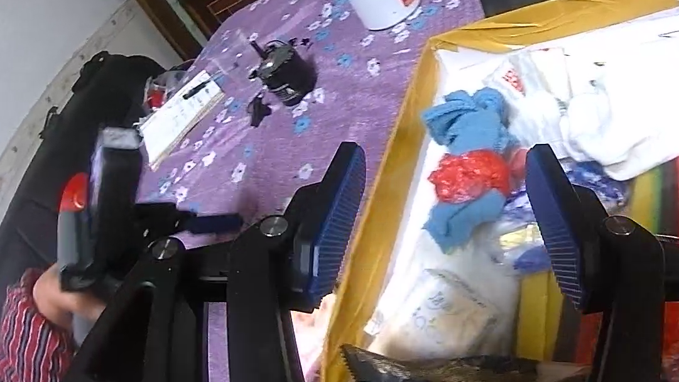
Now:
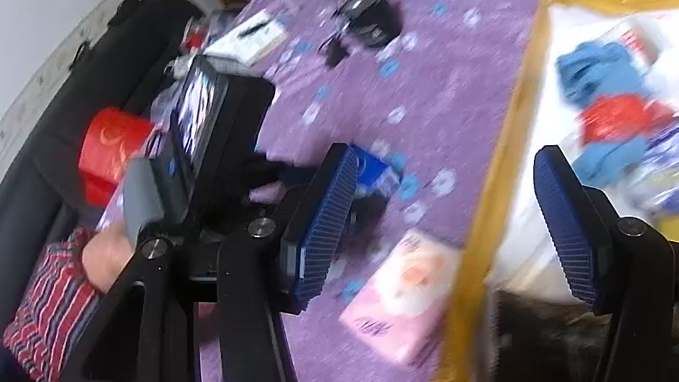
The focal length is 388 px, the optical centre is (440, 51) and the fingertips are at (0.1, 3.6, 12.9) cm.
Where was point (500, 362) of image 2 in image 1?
out of view
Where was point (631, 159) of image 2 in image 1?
[485, 217]
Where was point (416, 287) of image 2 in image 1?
[306, 328]
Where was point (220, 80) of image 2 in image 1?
[104, 154]
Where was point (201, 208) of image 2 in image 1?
[104, 257]
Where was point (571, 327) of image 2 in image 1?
out of view
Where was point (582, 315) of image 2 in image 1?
[421, 373]
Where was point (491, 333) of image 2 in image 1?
out of view
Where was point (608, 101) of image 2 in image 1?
[456, 159]
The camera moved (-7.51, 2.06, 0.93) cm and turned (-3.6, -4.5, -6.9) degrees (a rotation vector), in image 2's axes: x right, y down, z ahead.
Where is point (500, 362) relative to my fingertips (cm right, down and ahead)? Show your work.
Same point in image 1: out of view, so can't triangulate
Estimated depth ≈ 14.0 cm
Right of the camera ≈ 2.9 cm
Down from the camera ≈ 14.9 cm
From the fingertips = (right, down, depth) − fingertips = (2.9, 14.9, 14.0) − (0.1, 3.6, 12.9) = (2.8, 11.3, 1.1) cm
Between the fingers? no
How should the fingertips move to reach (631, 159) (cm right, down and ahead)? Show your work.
Same point in image 1: (485, 217)
Lens distortion: too large to triangulate
Estimated depth ≈ 18.3 cm
Right of the camera ≈ 10.2 cm
Down from the camera ≈ 5.8 cm
From the fingertips = (right, down, depth) − fingertips = (10.2, 5.8, 18.3) − (0.1, 3.6, 12.9) = (10.1, 2.2, 5.4) cm
Between the fingers? no
